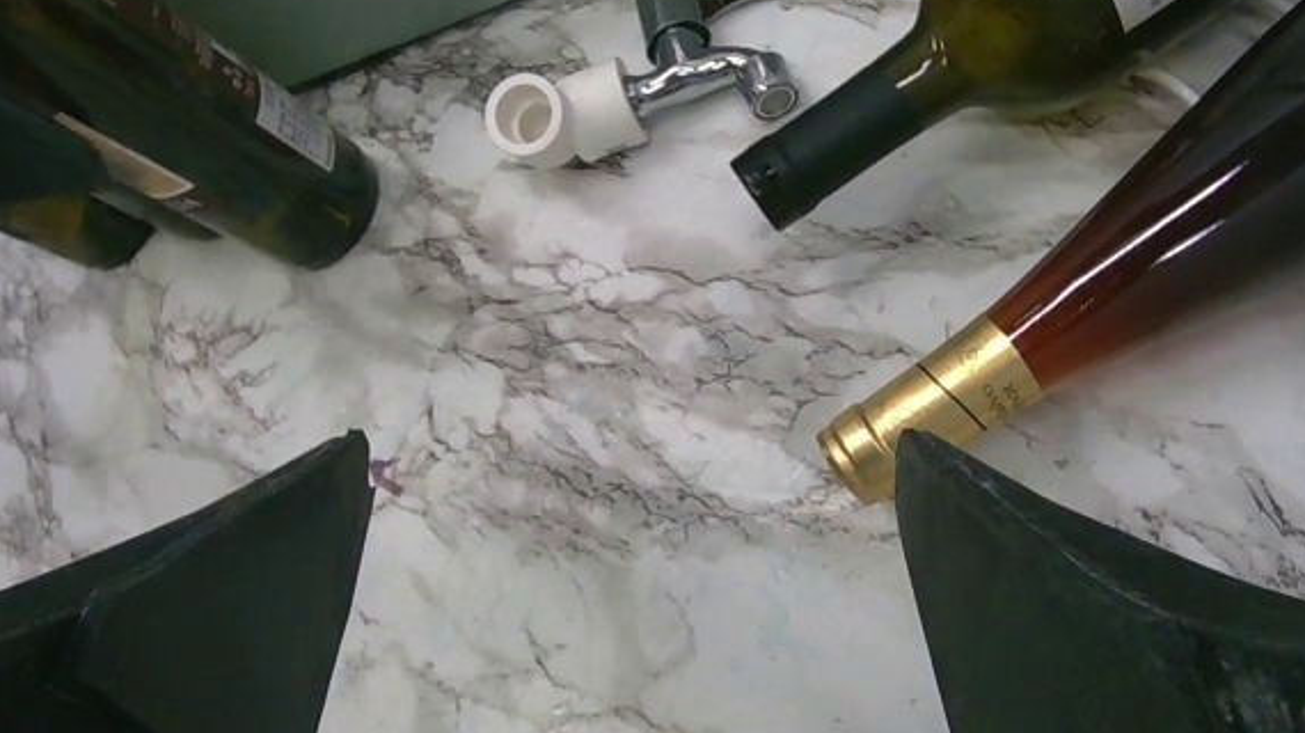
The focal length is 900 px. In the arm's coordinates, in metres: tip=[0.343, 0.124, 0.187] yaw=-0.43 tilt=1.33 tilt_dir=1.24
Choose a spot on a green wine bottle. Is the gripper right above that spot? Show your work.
Green wine bottle: pixel (33, 12)
Spot straight below the gripper: (863, 604)
Gap right in the picture ≈ -0.233 m
Gap up in the picture ≈ 0.196 m
Picture right, in the arm's axes = (cos(yaw), sin(yaw)) = (cos(-0.43), sin(-0.43)) = (0.909, -0.417)
Picture up, in the arm's axes = (-sin(yaw), cos(yaw)) = (0.417, 0.909)
Move = gap right · picture right + gap up · picture up = -0.233 · (0.909, -0.417) + 0.196 · (0.417, 0.909) = (-0.130, 0.275) m
New position = tip + move = (0.343, 0.124) + (-0.130, 0.275) = (0.213, 0.399) m
Distance to move = √((-0.130)² + 0.275²) = 0.304 m
Lined up (within 0.02 m)? 0.304 ≥ 0.02, so no
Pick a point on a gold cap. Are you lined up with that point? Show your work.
Gold cap: pixel (974, 379)
Spot straight below the gripper: (863, 604)
Gap right in the picture ≈ 0.048 m
Gap up in the picture ≈ 0.052 m
Picture right, in the arm's axes = (cos(yaw), sin(yaw)) = (cos(-0.43), sin(-0.43)) = (0.909, -0.417)
Picture up, in the arm's axes = (-sin(yaw), cos(yaw)) = (0.417, 0.909)
Move = gap right · picture right + gap up · picture up = 0.048 · (0.909, -0.417) + 0.052 · (0.417, 0.909) = (0.065, 0.027) m
New position = tip + move = (0.343, 0.124) + (0.065, 0.027) = (0.408, 0.151) m
Distance to move = √(0.065² + 0.027²) = 0.070 m
Lined up (within 0.02 m)? 0.070 ≥ 0.02, so no
